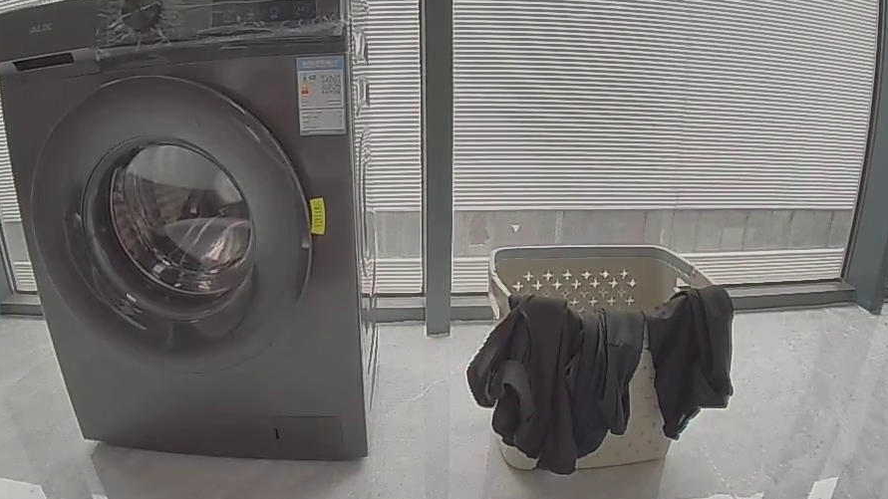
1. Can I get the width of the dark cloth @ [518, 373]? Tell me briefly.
0.153m wide.
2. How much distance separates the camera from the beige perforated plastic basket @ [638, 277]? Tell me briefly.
About 0.990m.
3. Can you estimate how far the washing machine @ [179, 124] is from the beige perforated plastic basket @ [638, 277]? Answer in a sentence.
It comes to 0.888m.
